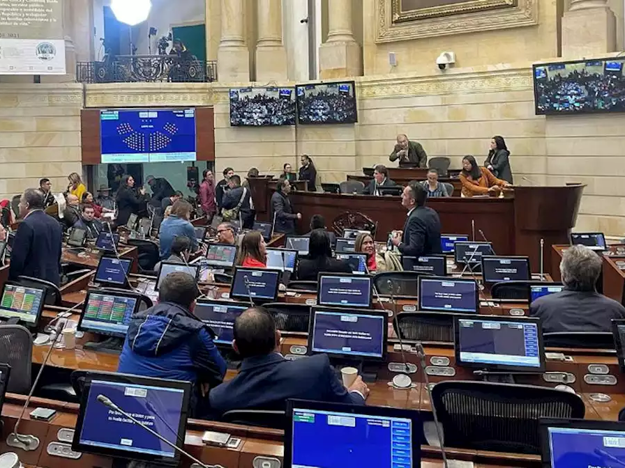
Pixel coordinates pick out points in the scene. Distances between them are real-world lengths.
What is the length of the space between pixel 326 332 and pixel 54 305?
2521 millimetres

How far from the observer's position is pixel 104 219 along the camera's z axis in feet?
39.7

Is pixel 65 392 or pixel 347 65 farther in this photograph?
pixel 347 65

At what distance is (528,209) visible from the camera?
31.9 ft

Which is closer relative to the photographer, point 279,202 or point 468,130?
point 279,202

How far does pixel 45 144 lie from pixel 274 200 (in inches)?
238

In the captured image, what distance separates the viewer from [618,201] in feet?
40.2

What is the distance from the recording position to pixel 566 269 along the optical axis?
177 inches

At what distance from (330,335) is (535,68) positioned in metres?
9.69

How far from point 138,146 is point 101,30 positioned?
753 cm

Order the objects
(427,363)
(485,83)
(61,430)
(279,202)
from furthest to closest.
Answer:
1. (485,83)
2. (279,202)
3. (427,363)
4. (61,430)

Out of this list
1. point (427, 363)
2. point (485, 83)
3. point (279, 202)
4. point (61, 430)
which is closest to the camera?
point (61, 430)

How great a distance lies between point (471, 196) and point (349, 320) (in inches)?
283

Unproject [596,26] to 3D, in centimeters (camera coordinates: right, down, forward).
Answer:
(458, -335, 1251)

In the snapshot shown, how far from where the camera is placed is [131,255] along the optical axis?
8.72 m

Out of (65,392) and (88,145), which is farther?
(88,145)

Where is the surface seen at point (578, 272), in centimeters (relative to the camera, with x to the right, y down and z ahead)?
(152, 22, 443)

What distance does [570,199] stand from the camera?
954 centimetres

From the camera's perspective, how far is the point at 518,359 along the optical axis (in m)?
3.88

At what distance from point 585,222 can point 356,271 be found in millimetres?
7146

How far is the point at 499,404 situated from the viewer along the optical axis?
297cm

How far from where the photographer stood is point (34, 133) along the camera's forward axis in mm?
14979

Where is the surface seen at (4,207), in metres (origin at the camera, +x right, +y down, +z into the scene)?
(-4.29, -0.37, 10.30)
